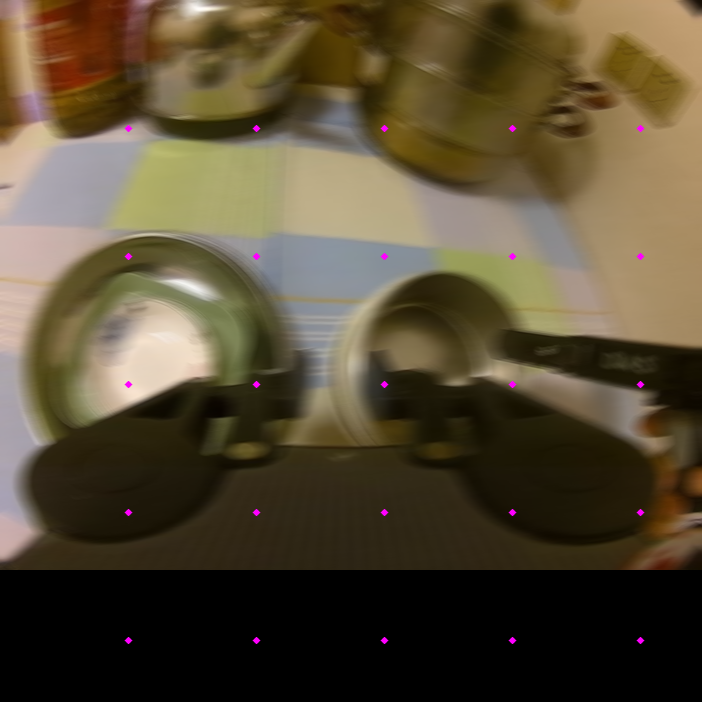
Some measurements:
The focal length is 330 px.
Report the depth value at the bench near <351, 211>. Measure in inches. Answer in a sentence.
It's 14 inches away.
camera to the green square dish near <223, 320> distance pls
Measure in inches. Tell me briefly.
About 10 inches from the camera.
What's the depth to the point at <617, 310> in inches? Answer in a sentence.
I'd say 14 inches.
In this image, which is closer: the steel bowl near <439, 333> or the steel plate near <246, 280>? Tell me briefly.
The steel bowl, it seems.
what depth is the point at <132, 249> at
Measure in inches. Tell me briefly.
9 inches, roughly.
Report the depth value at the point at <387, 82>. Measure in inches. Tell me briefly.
Looks like 13 inches.
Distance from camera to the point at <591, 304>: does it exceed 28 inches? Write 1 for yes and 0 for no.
0
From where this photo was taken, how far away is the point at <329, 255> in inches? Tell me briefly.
Estimated at 12 inches.
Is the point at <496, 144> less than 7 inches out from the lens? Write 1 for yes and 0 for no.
0
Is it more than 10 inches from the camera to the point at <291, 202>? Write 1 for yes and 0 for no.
1
